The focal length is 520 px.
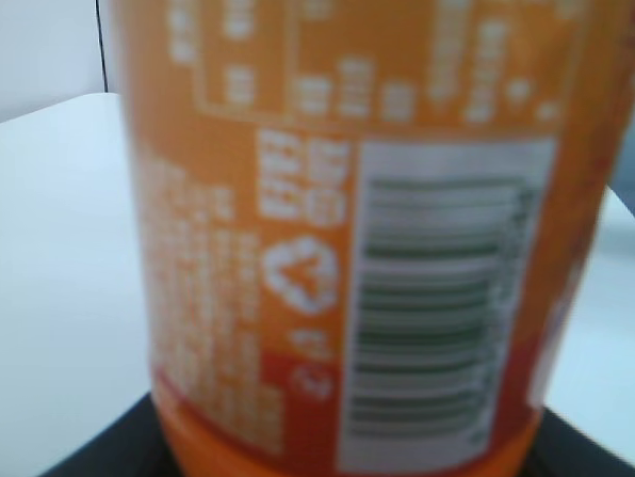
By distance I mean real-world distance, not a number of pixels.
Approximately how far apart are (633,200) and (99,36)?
61.2 centimetres

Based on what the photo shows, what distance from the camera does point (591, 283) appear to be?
0.961ft

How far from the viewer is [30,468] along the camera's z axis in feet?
0.608

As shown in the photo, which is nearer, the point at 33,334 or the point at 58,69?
the point at 33,334

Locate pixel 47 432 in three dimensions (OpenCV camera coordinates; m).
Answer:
(-0.100, 0.072, 0.199)

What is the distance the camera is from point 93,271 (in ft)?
0.945

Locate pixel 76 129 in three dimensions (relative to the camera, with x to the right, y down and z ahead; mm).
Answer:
(-207, -94, 454)

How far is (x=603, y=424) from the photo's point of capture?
0.206 m

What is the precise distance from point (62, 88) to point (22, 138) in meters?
0.182

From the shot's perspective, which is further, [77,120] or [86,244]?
[77,120]

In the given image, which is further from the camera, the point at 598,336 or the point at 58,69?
the point at 58,69

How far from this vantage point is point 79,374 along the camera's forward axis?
8.84 inches

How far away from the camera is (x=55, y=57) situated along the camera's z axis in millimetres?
558

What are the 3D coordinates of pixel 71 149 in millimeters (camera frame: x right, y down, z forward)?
(-194, -70, 418)

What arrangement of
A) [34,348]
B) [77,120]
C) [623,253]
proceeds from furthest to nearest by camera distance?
[77,120], [623,253], [34,348]

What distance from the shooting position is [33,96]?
54.9cm

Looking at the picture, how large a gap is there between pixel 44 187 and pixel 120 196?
0.050 metres

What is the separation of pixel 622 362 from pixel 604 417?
4.2cm

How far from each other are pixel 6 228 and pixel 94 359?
0.128m

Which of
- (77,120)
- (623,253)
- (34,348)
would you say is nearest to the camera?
(34,348)

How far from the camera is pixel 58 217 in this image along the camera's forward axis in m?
0.329

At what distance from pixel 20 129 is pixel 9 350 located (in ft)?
0.888

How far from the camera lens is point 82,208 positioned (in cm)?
34.3
